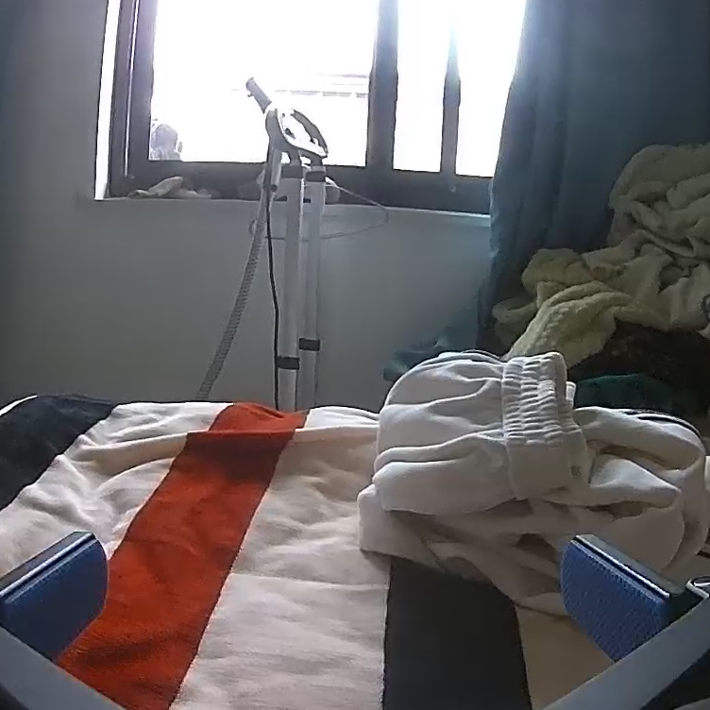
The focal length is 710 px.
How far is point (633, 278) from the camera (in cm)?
150.3
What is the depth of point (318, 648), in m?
0.43
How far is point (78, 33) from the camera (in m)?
1.71
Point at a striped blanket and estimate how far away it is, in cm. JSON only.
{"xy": [247, 611], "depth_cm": 45.6}
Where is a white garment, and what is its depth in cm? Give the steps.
Position in the image: (489, 470)
Endpoints: (504, 593), (572, 407)
Apparent span = sqrt((572 - 504)**2 + (593 - 407)**2) = 198 px
Physical span ~ 15.3 cm
Depth = focal length * physical span / apparent span = 710 * 15.3 / 198 = 54.9 cm
